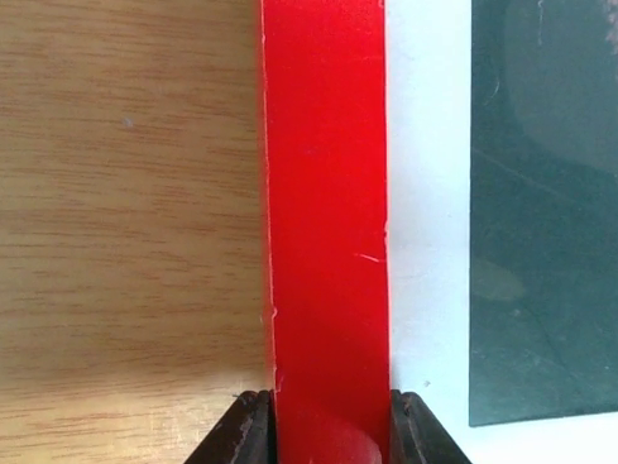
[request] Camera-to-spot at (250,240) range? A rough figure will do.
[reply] 5 inches
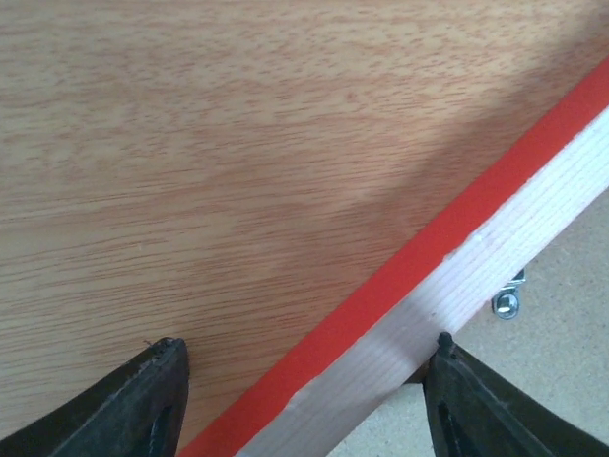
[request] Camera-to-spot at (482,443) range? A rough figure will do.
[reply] 3 inches
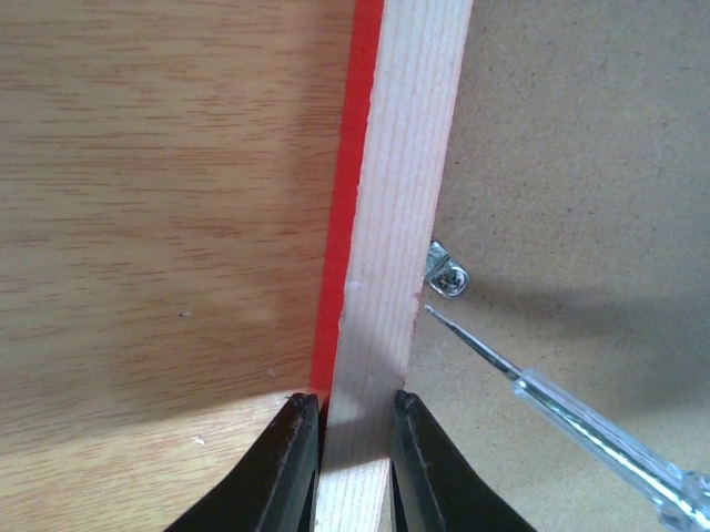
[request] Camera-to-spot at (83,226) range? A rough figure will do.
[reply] 3 inches
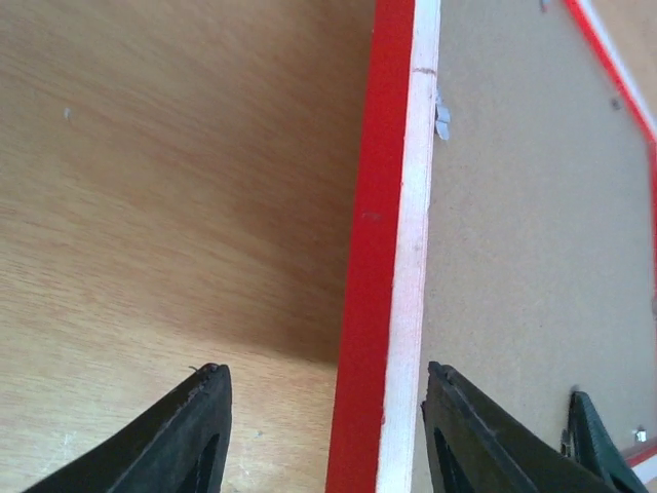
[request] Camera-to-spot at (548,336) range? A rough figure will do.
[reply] 9 inches
